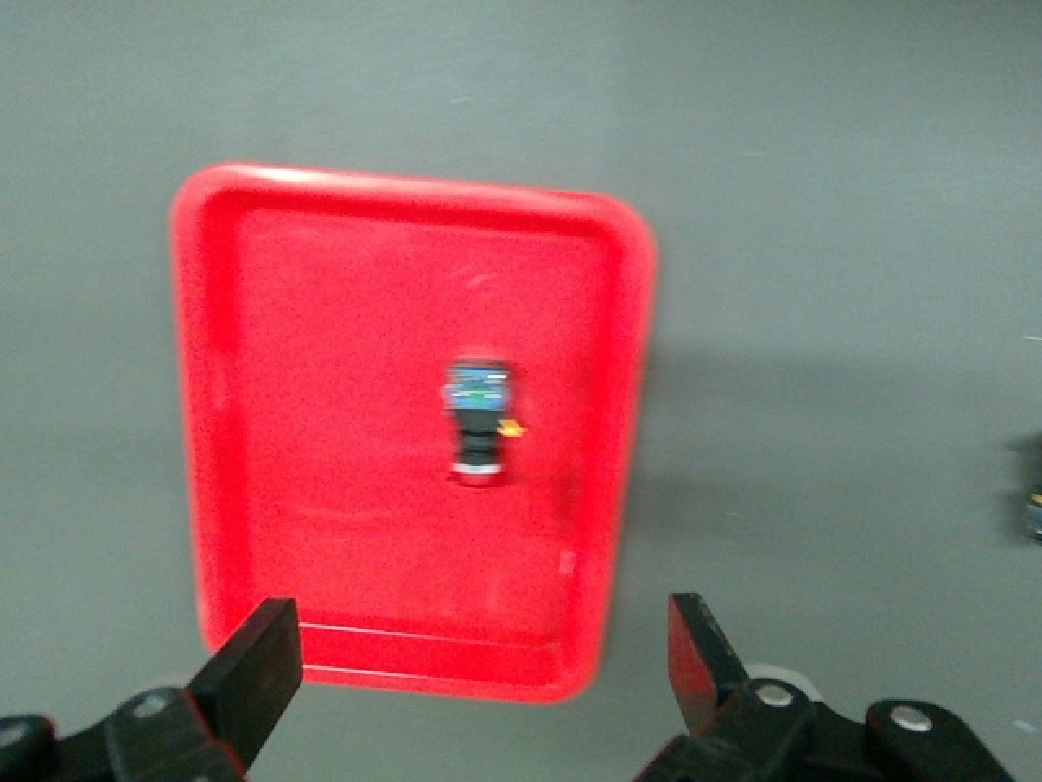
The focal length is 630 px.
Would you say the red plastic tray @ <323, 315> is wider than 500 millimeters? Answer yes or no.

No.

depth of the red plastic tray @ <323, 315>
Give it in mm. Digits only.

384

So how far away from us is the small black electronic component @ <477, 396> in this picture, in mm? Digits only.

368

